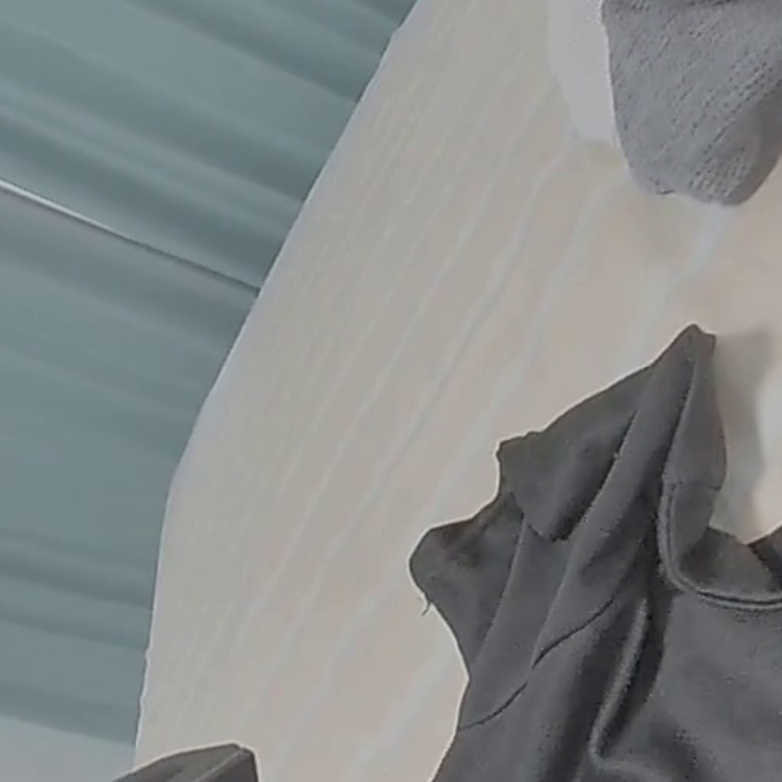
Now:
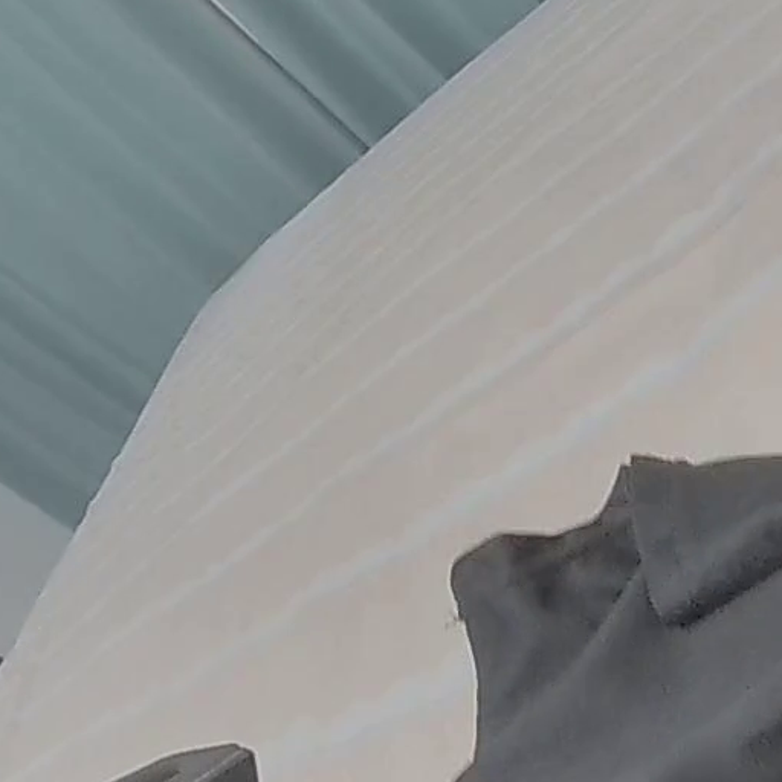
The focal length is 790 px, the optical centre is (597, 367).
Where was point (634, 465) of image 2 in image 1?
[503, 448]
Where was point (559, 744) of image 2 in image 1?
[511, 650]
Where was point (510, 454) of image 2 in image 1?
[436, 483]
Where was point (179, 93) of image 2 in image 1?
[73, 308]
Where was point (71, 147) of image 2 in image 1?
out of view
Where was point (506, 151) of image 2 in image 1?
[366, 253]
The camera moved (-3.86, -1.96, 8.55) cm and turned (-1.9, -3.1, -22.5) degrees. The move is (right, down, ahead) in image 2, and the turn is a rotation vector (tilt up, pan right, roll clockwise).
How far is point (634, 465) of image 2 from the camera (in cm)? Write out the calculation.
Match in image 1: (503, 448)
Lens distortion: small
Corrected for the turn = (503, 448) rotated by (1.9, 3.1, 22.5) degrees = (527, 388)
Parallax in x = 527 - 634 = -107 px
Pixels from centre = 527 - 597 = -70 px
Depth = (focal length * move right - pixels from centre * move ahead) / parallax = (790 * (-3.86) - (-70) * 8.55) / (-107) = (-3049.4 - (-598.5)) / (-107) = -2450.9 / (-107) = 22.9 cm
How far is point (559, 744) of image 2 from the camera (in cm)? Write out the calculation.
Match in image 1: (511, 650)
Lens distortion: too large to triangulate
Estimated depth ~ 18.3 cm
